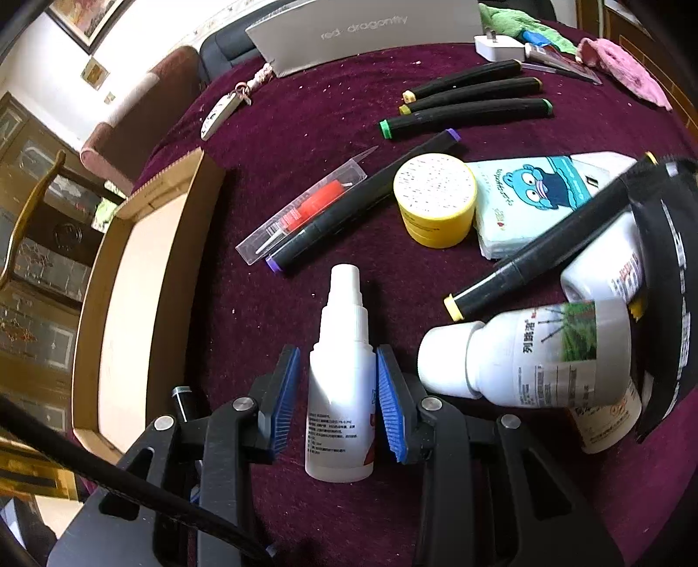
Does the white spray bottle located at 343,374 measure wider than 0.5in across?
Yes
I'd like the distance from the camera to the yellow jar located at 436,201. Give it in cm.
10.7cm
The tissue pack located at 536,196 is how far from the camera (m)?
0.101m
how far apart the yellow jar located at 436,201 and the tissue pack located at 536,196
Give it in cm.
5.7cm
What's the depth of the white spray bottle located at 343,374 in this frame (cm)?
9.7cm
